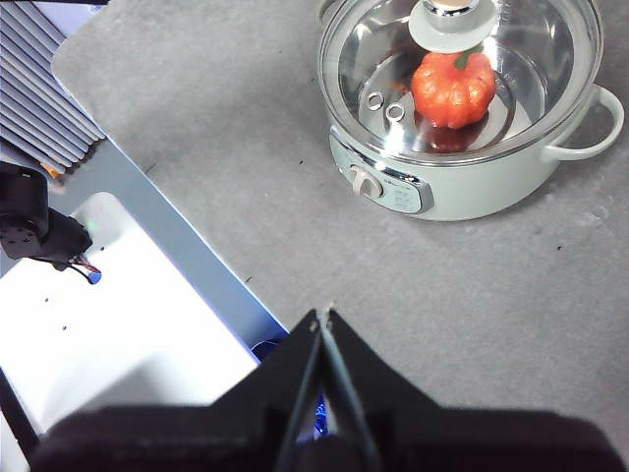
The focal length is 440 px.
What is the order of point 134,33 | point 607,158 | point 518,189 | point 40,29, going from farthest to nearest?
point 40,29 → point 134,33 → point 607,158 → point 518,189

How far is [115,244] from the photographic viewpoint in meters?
0.56

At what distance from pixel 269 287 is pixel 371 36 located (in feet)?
0.96

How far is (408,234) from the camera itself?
1.590ft

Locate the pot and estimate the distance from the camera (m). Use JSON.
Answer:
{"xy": [472, 187], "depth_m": 0.383}

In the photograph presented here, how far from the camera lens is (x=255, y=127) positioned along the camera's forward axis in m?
0.58

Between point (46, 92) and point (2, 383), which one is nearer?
point (2, 383)

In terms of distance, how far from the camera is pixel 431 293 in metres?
0.46

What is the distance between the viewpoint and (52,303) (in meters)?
0.55

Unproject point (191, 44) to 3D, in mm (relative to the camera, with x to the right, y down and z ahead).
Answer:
(-194, -280, 657)

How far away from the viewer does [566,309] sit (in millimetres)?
424

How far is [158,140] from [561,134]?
486mm

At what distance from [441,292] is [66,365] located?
1.420 ft

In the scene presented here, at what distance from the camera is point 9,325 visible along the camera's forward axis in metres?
0.55

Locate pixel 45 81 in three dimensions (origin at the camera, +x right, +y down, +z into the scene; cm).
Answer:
(-83.3, -46.3, 133.8)

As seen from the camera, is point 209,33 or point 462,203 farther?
point 209,33

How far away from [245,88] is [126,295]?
311mm

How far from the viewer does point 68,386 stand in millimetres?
505
